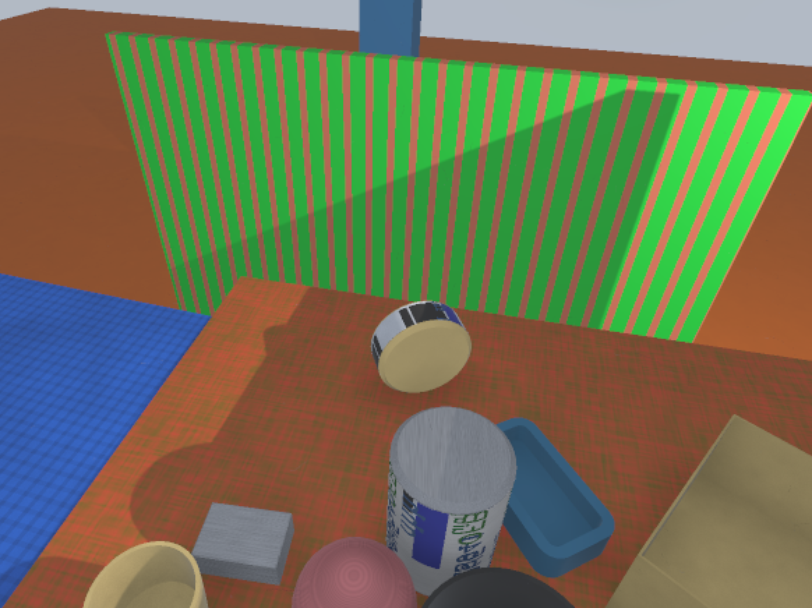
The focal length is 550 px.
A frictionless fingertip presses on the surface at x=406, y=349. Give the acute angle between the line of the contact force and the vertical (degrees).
90°
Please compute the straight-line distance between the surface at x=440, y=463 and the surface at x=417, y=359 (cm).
16 cm
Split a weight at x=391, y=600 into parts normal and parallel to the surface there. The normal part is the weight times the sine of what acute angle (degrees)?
51°
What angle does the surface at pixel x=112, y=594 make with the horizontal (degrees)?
86°
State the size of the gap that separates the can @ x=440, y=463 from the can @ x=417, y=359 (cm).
10 cm
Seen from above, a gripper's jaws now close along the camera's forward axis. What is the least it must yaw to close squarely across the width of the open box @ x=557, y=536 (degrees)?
63°
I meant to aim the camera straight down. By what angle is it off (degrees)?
51°
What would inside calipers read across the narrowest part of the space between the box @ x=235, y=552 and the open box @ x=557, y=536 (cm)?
14 cm
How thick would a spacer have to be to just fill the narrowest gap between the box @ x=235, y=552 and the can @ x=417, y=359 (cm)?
14 cm
